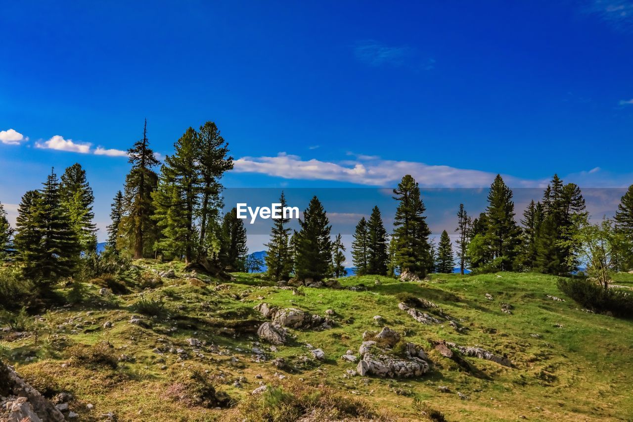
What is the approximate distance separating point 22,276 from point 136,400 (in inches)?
633

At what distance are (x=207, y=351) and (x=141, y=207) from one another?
108 feet

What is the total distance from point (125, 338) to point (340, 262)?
60.0 m

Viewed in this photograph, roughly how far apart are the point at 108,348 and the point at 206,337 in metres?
4.90

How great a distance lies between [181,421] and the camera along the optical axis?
9422mm

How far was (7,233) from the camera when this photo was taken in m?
44.0

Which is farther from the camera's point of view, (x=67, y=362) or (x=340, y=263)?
(x=340, y=263)

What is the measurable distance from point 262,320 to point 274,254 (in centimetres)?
2824

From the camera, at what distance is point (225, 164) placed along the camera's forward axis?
41.9m

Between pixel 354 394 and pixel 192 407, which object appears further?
pixel 354 394

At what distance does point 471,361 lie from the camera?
19.2 metres

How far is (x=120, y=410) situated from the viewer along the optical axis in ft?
32.0

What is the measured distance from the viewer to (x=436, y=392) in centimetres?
1495

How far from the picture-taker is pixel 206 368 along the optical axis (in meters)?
13.9

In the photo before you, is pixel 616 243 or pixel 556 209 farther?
pixel 556 209

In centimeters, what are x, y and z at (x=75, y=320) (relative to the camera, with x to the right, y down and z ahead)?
(-1285, 584, 1800)

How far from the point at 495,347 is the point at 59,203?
1196 inches

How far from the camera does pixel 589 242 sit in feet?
138

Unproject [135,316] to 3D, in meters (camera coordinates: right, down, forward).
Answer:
(-10.00, 5.81, 18.59)

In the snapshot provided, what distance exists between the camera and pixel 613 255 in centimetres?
4084

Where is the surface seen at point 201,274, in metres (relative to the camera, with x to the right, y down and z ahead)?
(-11.87, 6.56, 34.66)

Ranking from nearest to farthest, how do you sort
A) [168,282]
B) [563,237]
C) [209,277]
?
[168,282] < [209,277] < [563,237]

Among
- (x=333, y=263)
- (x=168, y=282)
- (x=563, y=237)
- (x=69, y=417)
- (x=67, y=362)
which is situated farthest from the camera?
(x=333, y=263)
